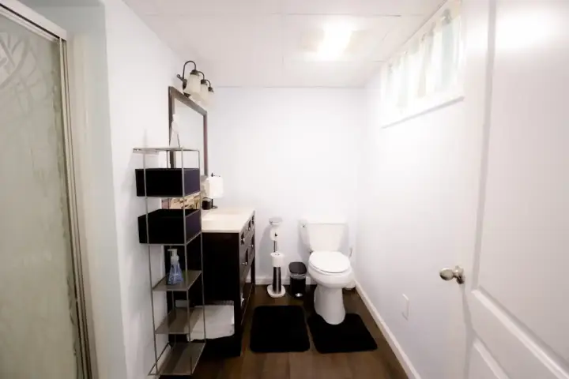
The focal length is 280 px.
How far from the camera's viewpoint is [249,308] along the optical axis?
8.27ft

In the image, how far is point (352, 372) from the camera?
179 cm

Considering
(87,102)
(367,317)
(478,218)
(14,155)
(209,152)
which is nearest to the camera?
(478,218)

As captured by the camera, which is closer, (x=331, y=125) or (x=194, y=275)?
(x=194, y=275)

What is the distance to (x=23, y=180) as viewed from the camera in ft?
3.58

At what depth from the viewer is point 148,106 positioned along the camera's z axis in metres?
1.60

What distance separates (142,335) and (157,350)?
267 mm

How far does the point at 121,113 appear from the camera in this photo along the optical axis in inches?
52.9

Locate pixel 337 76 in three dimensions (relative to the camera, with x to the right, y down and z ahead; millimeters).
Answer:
(472, -1012, 2520)

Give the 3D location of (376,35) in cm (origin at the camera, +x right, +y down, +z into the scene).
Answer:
(57, -95, 173)

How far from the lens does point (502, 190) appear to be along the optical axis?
0.78 meters

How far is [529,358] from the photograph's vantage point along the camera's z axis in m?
0.68

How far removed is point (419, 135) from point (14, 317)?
6.81ft

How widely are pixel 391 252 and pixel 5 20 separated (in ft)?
7.66

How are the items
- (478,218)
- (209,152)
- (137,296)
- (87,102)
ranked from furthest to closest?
(209,152) → (137,296) → (87,102) → (478,218)

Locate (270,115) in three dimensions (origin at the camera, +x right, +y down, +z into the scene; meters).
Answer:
(-0.14, -0.76, 2.88)

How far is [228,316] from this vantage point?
81.4 inches

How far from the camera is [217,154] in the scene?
290 centimetres

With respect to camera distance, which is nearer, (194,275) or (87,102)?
(87,102)

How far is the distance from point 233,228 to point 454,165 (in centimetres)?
135

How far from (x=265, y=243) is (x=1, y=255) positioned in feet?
7.19

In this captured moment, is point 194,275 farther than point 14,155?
Yes

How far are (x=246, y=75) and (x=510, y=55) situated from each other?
6.75 ft
